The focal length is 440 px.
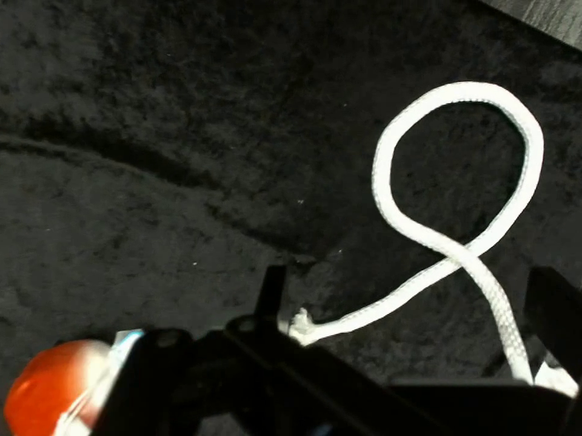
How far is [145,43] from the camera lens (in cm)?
34.1

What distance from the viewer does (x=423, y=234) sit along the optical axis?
1.186ft

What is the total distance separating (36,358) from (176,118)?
0.205 meters

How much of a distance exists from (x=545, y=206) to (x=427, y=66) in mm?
156

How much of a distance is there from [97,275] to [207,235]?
0.300 ft

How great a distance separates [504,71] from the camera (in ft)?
1.140

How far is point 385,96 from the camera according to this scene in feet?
1.148

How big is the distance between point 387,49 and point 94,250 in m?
0.280

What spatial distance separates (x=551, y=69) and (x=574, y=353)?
304 millimetres

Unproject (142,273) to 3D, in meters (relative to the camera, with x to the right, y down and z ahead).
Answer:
(-0.119, 0.045, 0.369)

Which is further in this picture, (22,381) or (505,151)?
(505,151)

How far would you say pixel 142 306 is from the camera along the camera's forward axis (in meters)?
0.373

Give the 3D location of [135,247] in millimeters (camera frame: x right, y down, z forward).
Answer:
(-123, 24, 366)

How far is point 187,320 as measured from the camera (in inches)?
14.77

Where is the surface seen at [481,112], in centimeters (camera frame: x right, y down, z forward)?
(15.6, -8.7, 35.4)

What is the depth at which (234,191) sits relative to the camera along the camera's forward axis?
361 millimetres

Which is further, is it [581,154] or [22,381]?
[581,154]

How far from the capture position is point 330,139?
1.166 feet

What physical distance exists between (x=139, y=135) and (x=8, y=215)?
117 mm

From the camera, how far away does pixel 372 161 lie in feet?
1.177
